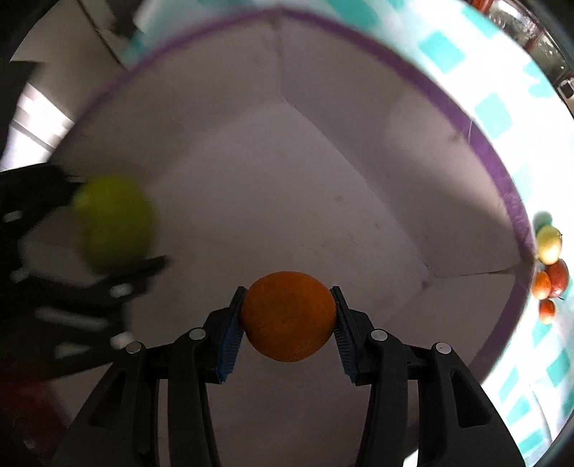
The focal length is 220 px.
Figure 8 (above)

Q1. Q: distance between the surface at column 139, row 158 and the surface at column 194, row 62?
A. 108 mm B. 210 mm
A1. A

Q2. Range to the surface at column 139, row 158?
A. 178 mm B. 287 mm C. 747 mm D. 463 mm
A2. A

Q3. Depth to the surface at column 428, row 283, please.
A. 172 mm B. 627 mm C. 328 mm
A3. A

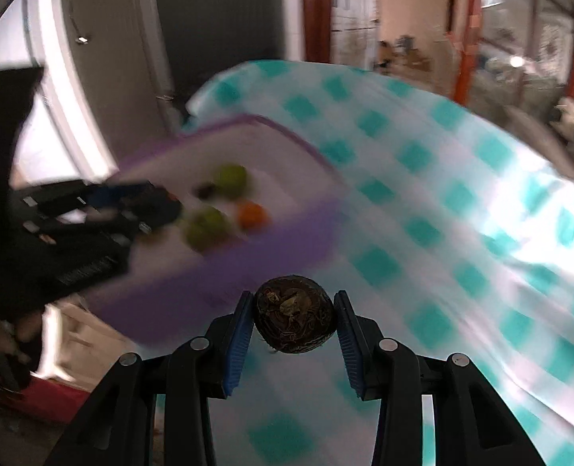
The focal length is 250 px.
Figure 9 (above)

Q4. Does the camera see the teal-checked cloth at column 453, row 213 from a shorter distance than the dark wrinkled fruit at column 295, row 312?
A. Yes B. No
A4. B

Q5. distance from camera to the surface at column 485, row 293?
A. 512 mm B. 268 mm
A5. B

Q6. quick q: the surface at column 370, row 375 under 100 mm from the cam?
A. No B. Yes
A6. B

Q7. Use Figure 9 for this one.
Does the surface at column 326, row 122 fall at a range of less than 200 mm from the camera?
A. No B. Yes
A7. A

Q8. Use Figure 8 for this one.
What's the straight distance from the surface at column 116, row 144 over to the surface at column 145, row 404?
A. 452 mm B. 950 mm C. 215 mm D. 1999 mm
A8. C

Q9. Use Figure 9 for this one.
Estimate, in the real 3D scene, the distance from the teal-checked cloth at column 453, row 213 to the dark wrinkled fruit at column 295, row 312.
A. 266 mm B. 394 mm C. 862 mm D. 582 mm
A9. B

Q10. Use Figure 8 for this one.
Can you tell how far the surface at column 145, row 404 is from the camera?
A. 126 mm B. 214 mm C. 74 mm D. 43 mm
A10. D

